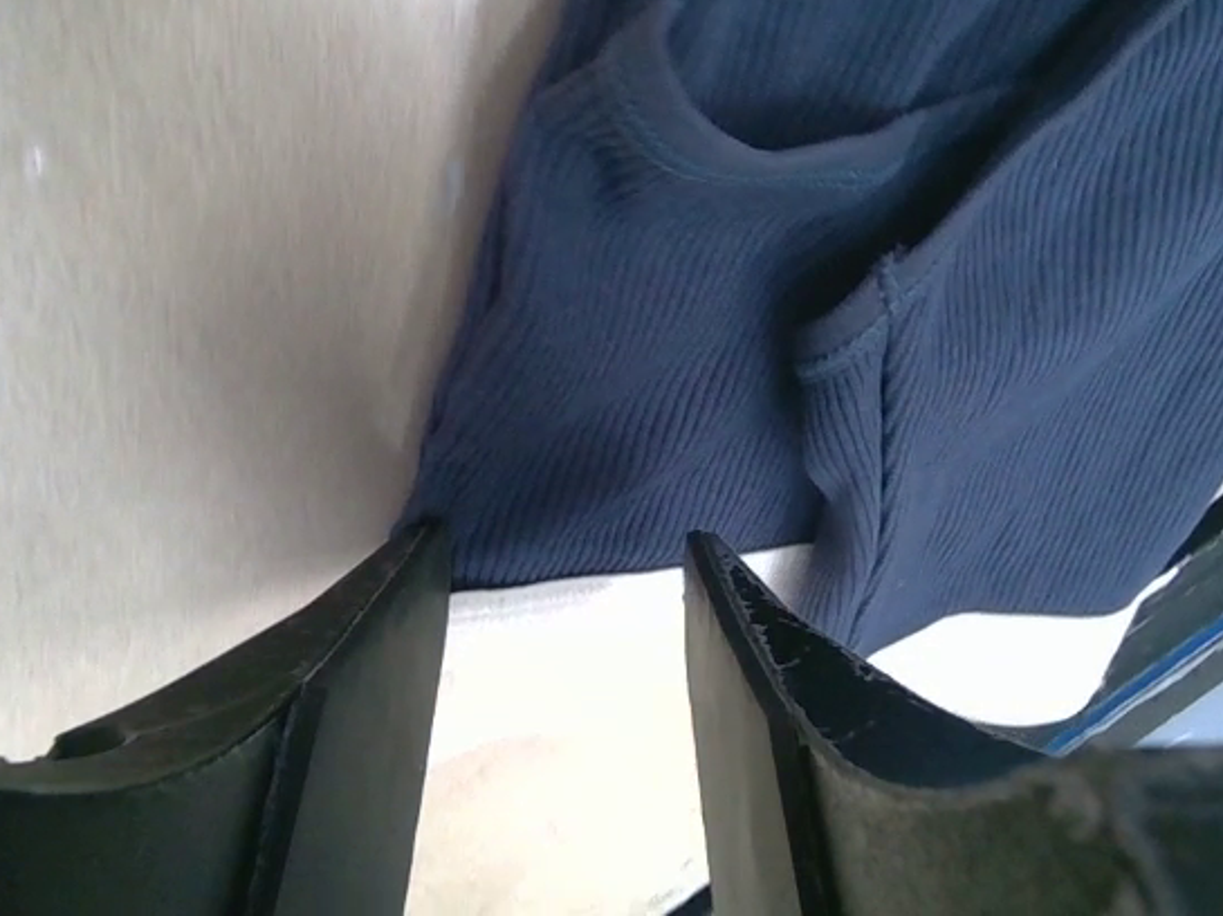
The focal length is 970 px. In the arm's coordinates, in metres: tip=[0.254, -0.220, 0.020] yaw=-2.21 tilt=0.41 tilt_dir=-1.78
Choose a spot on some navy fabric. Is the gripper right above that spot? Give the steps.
Navy fabric: at (986, 97)
Going straight down, the gripper lands at: (547, 506)
Gap right in the image ≈ 0.067 m
Gap up in the image ≈ 0.060 m
Image right, in the arm's axes = (cos(yaw), sin(yaw)) = (cos(-2.21), sin(-2.21)) = (-0.597, -0.803)
Image up, in the arm's axes = (-sin(yaw), cos(yaw)) = (0.803, -0.597)
Move = gap right × image right + gap up × image up = 0.067 × (-0.597, -0.803) + 0.060 × (0.803, -0.597) = (0.008, -0.090) m
Target = tip + move = (0.254, -0.220) + (0.008, -0.090) = (0.262, -0.310) m
Length of the move = √(0.008² + (-0.090)²) = 0.090 m
Lined up (within 0.02 m)? 0.090 ≥ 0.02, so no
